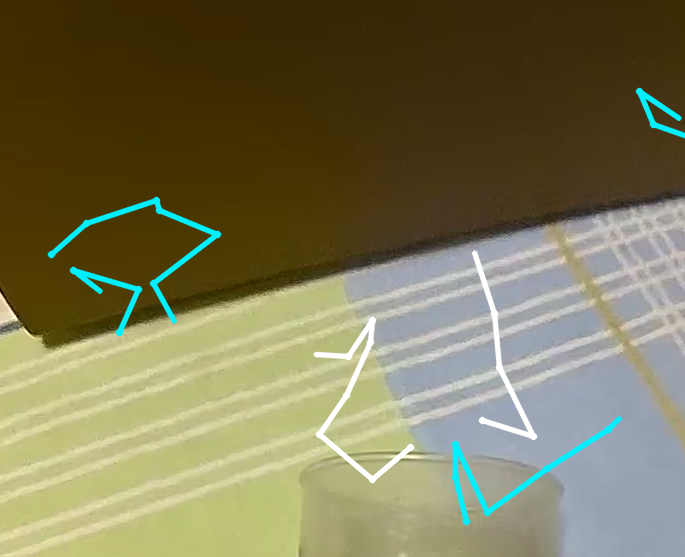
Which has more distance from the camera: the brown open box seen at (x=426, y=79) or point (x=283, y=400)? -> point (x=283, y=400)
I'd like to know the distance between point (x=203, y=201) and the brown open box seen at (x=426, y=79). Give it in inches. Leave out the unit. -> 2.3
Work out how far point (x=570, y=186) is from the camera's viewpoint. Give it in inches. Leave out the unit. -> 8.5
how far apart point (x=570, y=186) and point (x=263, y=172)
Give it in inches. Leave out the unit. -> 3.5
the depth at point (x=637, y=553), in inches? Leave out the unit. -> 6.7
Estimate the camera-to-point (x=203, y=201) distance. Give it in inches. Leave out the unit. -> 7.3
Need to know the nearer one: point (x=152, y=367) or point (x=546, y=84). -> point (x=546, y=84)
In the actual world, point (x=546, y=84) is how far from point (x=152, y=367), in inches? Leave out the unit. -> 5.0
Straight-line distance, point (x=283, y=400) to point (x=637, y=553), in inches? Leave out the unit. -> 3.9
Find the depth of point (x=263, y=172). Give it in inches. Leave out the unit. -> 7.2
